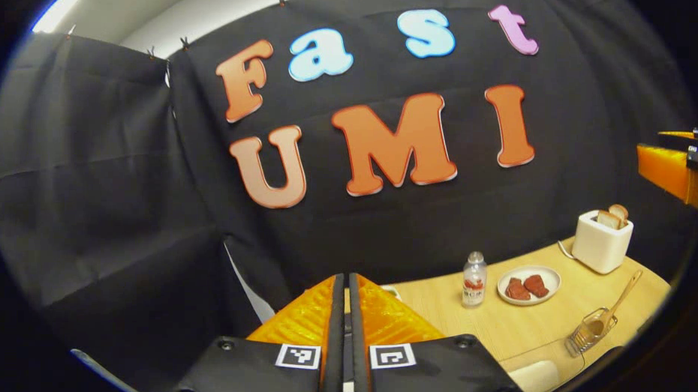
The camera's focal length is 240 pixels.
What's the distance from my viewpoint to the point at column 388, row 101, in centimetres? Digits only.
67.3
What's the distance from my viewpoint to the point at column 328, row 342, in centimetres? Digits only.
7.8
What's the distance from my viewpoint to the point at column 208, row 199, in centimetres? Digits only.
92.0
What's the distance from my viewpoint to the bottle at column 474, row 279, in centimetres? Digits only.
52.6
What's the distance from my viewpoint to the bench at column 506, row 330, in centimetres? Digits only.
40.9
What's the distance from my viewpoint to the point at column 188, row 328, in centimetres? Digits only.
63.9
